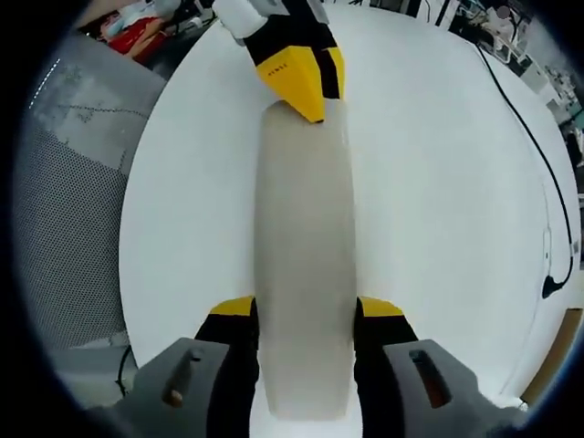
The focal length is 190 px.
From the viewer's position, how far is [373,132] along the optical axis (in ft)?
0.462

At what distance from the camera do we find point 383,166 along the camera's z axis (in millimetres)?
135

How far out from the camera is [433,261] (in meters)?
0.119

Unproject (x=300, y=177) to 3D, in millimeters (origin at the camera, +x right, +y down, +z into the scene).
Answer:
(0, -20, 103)

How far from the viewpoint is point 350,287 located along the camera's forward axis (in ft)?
0.311

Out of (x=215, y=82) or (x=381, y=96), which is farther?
(x=215, y=82)

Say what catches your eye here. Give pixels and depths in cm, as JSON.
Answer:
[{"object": "white table", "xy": [438, 182], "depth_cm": 12.8}, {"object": "case", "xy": [305, 246], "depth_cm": 9.8}]

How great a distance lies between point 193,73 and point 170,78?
60 millimetres

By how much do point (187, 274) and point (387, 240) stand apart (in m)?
0.158

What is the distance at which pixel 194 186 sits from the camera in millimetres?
147

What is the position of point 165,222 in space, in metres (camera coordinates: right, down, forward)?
(-0.124, 0.007, 0.145)

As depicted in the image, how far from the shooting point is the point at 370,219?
0.424 feet

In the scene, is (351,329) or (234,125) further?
(234,125)

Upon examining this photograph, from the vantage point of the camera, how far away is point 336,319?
89 millimetres

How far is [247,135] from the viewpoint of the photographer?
151mm

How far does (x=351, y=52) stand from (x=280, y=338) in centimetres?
27.8

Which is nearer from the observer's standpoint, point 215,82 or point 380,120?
point 380,120

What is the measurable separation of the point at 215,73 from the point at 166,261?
0.222m
